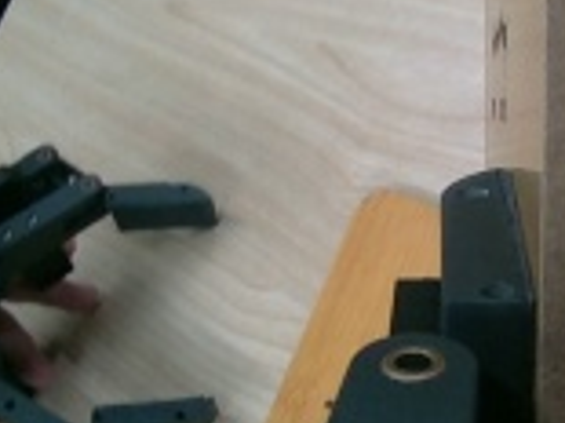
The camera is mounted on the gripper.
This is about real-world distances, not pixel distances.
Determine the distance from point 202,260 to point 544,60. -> 28.3 cm
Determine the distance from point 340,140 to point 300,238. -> 4.0 cm
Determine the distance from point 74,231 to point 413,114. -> 14.1 cm
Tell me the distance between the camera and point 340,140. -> 30.6 cm
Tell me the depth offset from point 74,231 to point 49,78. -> 14.9 cm
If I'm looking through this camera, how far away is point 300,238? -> 30.6 cm
